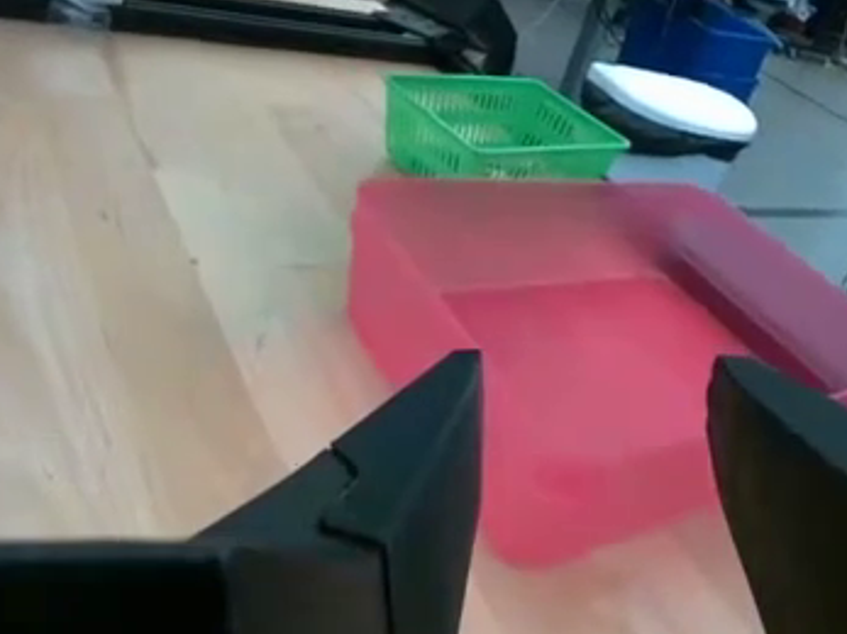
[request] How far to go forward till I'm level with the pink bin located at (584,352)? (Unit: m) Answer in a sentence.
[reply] The pink bin located at (584,352) lies ahead of the gripper tips, along the gripper axis, by 0.285 m.
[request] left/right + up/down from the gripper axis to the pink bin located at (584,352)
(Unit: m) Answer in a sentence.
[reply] The in-plane displacement from the gripper axis to the pink bin located at (584,352) amounts to 0.026 m to the right and 0.147 m down.
